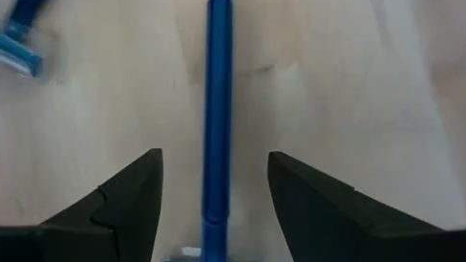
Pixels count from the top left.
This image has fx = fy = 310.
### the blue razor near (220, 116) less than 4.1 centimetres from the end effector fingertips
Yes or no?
yes

